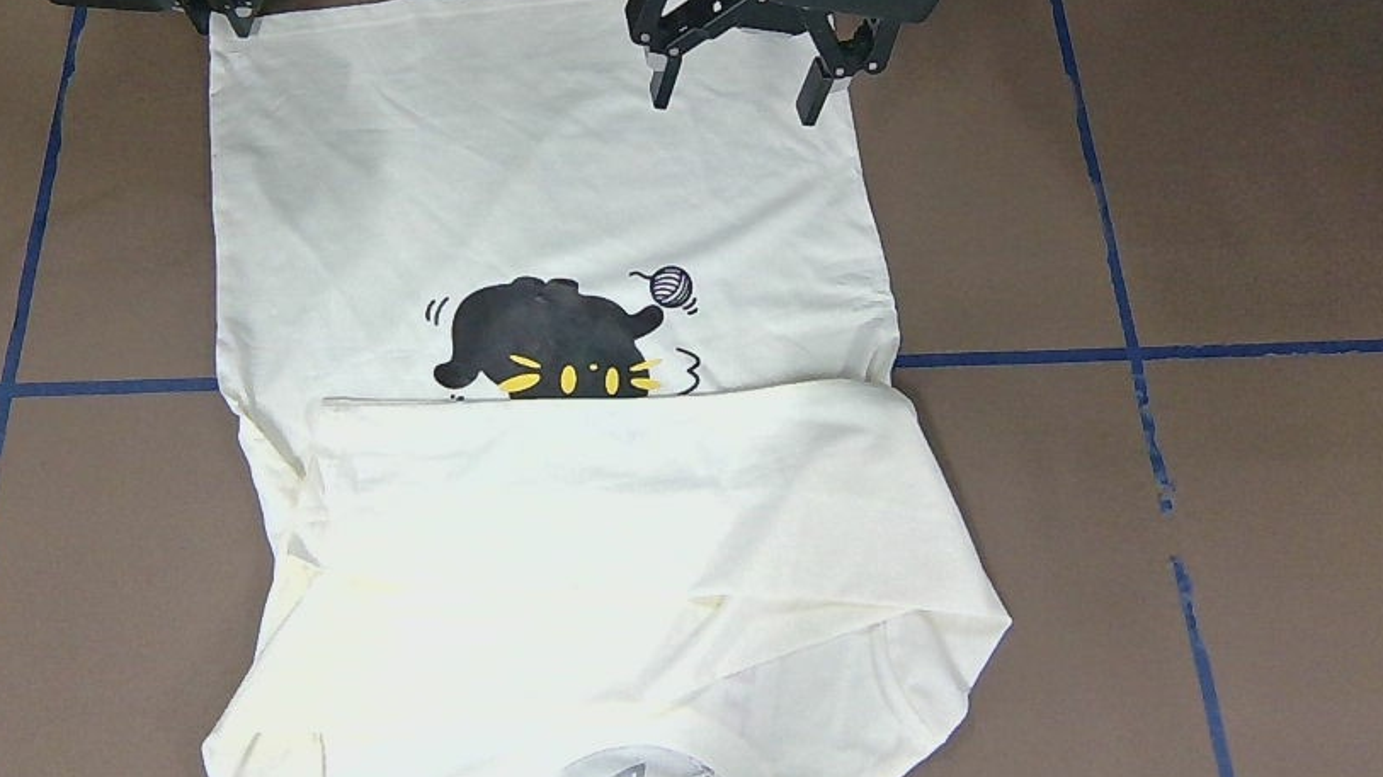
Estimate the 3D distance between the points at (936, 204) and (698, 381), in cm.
23.5
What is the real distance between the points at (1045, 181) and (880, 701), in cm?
41.0
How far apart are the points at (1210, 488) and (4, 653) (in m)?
0.807
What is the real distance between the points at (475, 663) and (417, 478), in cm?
12.5
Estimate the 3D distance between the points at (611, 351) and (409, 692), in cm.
25.8
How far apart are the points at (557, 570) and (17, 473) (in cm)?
36.7
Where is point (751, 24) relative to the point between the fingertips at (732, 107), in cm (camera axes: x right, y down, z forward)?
0.7, -4.0, -5.5
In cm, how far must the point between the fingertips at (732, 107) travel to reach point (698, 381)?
22.8
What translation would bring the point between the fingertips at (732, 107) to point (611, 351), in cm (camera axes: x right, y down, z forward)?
-7.8, 16.0, 14.5
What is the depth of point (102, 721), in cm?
72.8
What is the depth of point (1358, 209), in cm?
92.1
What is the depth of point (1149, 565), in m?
0.796
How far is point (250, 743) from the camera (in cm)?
71.1
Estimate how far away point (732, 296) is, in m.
0.858
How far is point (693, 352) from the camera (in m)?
0.842
